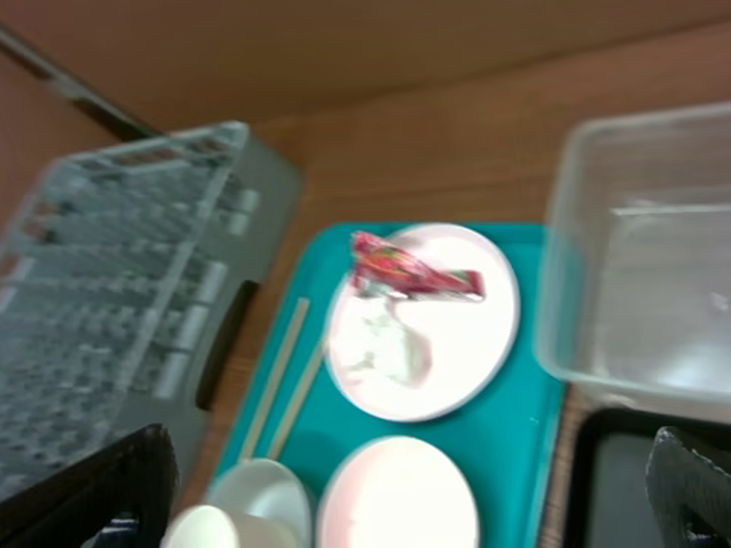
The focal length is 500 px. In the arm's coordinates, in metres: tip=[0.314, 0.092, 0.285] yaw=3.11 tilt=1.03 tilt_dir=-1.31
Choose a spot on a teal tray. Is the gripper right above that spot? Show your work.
Teal tray: pixel (497, 434)
Where the gripper would land: (606, 529)
Error right in the picture: about -0.068 m
Error up in the picture: about 0.067 m
Picture right, in the arm's axes = (cos(yaw), sin(yaw)) = (cos(3.11), sin(3.11)) = (-1.000, 0.032)
Picture up, in the arm's axes = (-sin(yaw), cos(yaw)) = (-0.032, -1.000)
Move = error right * picture right + error up * picture up = -0.068 * (-1.000, 0.032) + 0.067 * (-0.032, -1.000) = (0.066, -0.069) m
Target = tip + move = (0.314, 0.092) + (0.066, -0.069) = (0.380, 0.023) m
Distance to move = sqrt(0.066^2 + (-0.069)^2) = 0.095 m
Lined up (within 0.02 m)? 0.095 >= 0.02, so no
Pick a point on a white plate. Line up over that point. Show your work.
White plate: pixel (399, 503)
Where the gripper would land: (606, 529)
Error right in the picture: about -0.139 m
Error up in the picture: about 0.019 m
Picture right, in the arm's axes = (cos(yaw), sin(yaw)) = (cos(3.11), sin(3.11)) = (-1.000, 0.032)
Picture up, in the arm's axes = (-sin(yaw), cos(yaw)) = (-0.032, -1.000)
Move = error right * picture right + error up * picture up = -0.139 * (-1.000, 0.032) + 0.019 * (-0.032, -1.000) = (0.138, -0.023) m
Target = tip + move = (0.314, 0.092) + (0.138, -0.023) = (0.452, 0.069) m
Distance to move = sqrt(0.138^2 + (-0.023)^2) = 0.140 m
Lined up to begin with (within 0.02 m)? 0.140 >= 0.02, so no
